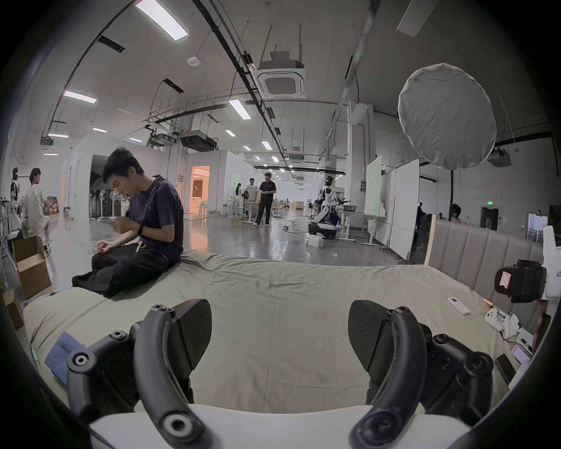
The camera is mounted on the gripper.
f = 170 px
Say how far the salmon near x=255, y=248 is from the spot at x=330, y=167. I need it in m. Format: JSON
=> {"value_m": null}
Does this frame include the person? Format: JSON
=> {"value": true}
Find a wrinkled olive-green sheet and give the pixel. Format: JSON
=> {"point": [274, 304]}
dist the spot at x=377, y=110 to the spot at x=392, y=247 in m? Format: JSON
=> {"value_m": 5.49}
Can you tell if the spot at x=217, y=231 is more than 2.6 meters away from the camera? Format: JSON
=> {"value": true}
